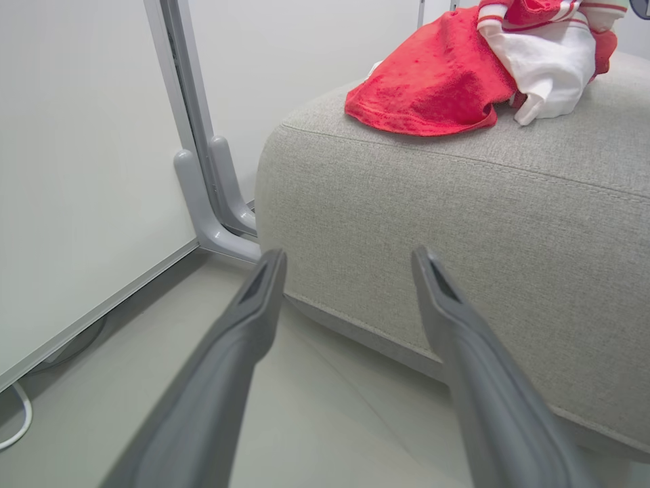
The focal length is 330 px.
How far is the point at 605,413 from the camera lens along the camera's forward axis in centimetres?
26.7

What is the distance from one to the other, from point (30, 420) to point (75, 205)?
0.963 feet

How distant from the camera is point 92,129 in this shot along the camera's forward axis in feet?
1.46

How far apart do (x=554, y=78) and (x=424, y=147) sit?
4.68 inches

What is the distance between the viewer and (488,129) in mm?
270

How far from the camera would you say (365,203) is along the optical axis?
0.31 meters

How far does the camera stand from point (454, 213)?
10.57 inches

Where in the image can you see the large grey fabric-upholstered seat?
(602,238)

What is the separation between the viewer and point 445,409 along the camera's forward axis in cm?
43.7

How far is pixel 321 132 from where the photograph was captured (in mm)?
343

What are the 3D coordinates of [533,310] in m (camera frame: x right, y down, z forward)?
(0.174, 0.056, 0.261)

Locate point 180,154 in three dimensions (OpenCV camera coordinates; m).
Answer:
(-0.236, -0.149, 0.566)

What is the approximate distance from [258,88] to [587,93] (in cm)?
57.3

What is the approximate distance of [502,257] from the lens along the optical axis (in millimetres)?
257

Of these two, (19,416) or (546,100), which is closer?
(546,100)

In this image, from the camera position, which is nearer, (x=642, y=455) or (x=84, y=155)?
(x=642, y=455)

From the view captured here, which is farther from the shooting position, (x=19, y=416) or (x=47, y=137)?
(x=19, y=416)

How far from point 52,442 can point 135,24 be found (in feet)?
1.82
